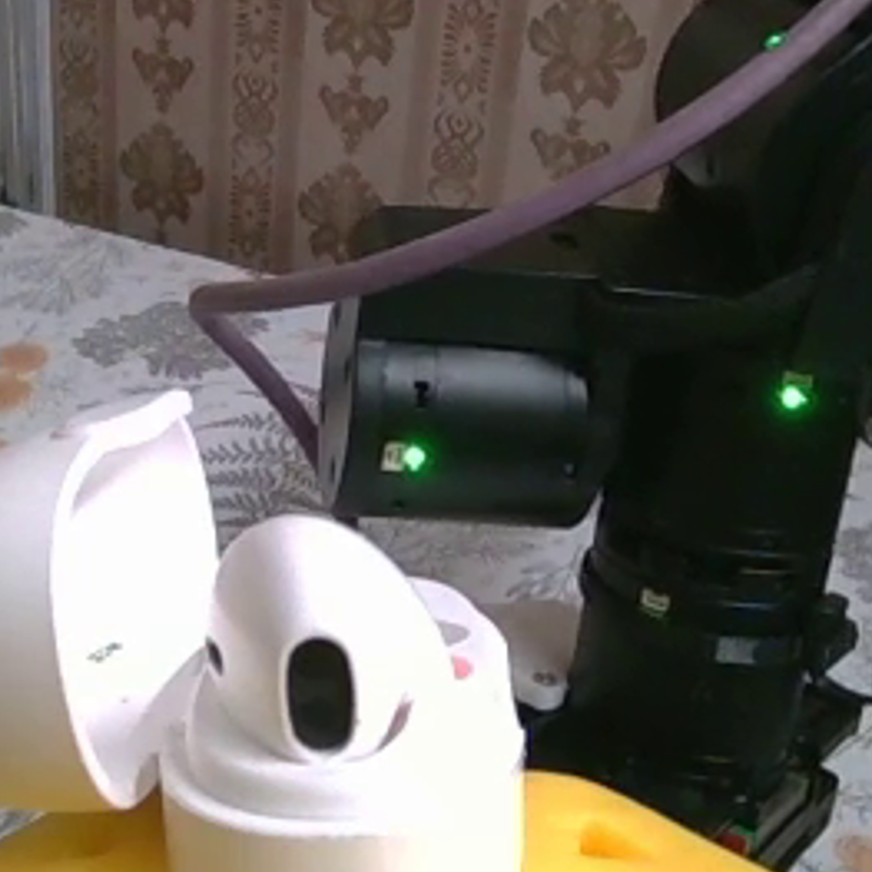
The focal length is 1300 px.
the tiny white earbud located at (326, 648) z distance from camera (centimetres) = 6.8
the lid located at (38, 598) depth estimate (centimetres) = 6.5
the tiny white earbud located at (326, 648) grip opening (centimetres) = 1.2
